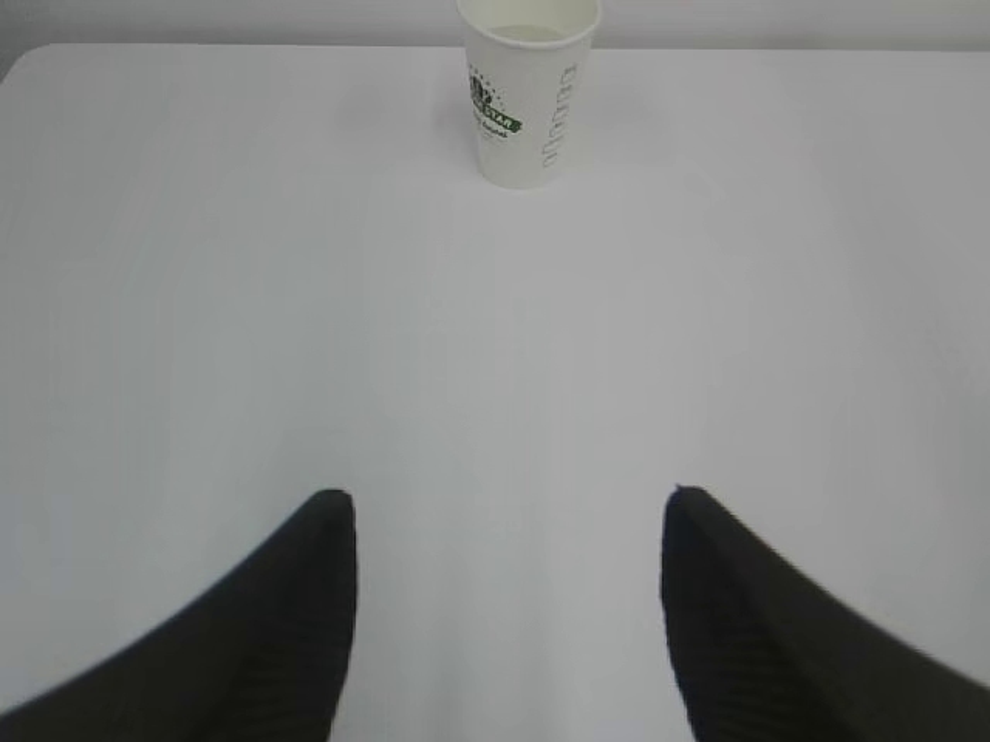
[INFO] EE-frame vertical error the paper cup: up: 3.0 inches
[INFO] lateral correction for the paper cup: right
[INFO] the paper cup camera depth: 16.8 inches
